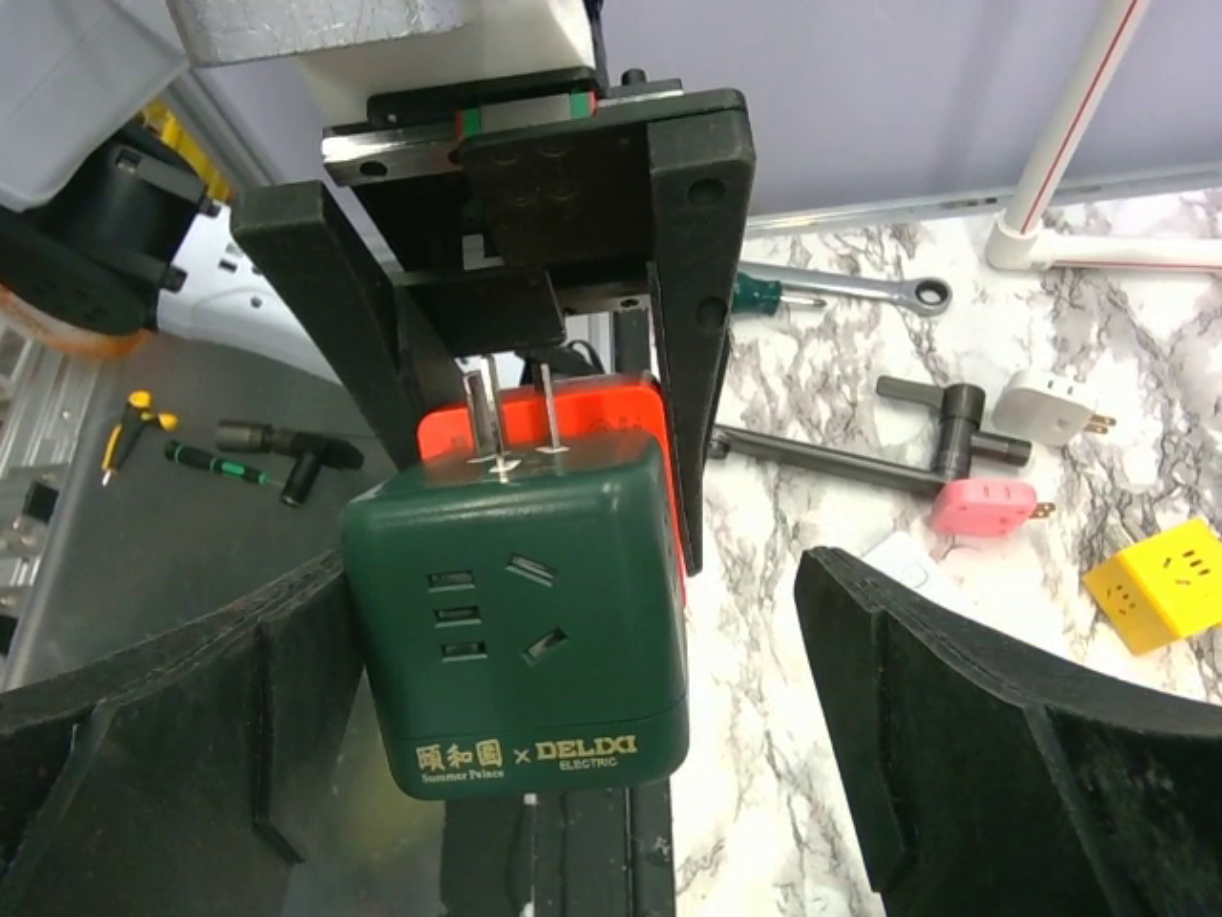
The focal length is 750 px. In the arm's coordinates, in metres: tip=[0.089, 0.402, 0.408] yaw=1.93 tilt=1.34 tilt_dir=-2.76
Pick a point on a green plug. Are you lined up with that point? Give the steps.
Green plug: at (526, 612)
Where the gripper would land if lowered vertically: (585, 561)
Error right in the picture ≈ -0.006 m
Error up in the picture ≈ -0.016 m
Picture right, in the arm's axes = (cos(yaw), sin(yaw)) = (cos(1.93), sin(1.93)) = (-0.352, 0.936)
Picture up, in the arm's axes = (-sin(yaw), cos(yaw)) = (-0.936, -0.352)
Move = error right × picture right + error up × picture up = -0.006 × (-0.352, 0.936) + (-0.016) × (-0.936, -0.352) = (0.017, 0.000) m
Goal = tip + move = (0.089, 0.402) + (0.017, 0.000) = (0.106, 0.402) m
Distance to move = √(0.017² + 0.000²) = 0.017 m
Lined up (within 0.02 m)? 0.017 < 0.02, so yes
